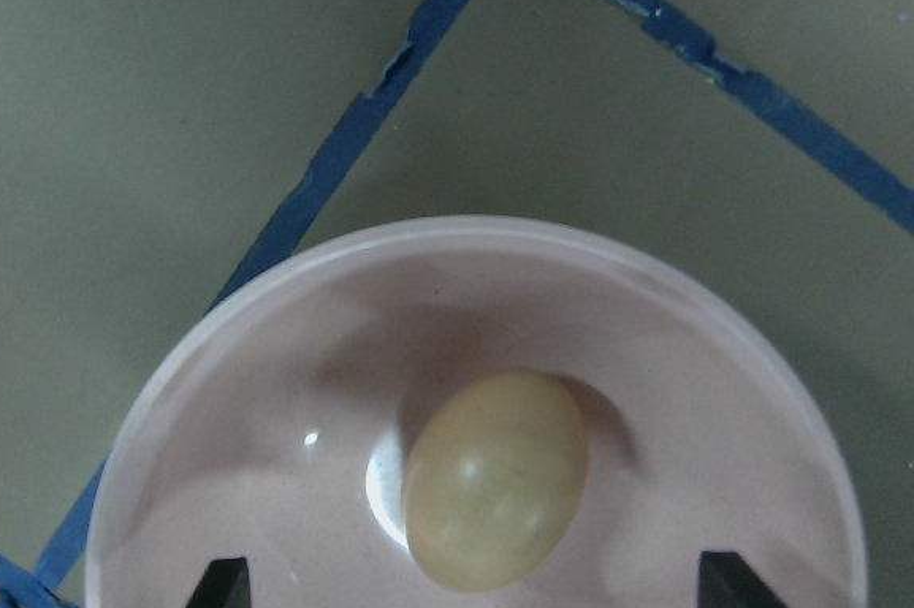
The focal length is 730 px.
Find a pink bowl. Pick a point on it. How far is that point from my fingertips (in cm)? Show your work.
Where the fingertips would meet: pixel (468, 573), depth ≈ 16.0 cm
Pink bowl: pixel (260, 447), depth ≈ 18.2 cm
Ahead = object depth - fingertip depth = 18.2 - 16.0 = 2.2 cm
Right of the fingertips ≈ -5.0 cm
Down from the fingertips ≈ -2.4 cm
Straight-line distance = √(ahead² + right² + down²) = √(2.2² + (-5.0)² + (-2.4)²) = 6.0 cm
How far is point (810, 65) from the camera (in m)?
0.198
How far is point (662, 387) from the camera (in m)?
0.175
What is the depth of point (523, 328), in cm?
18.7
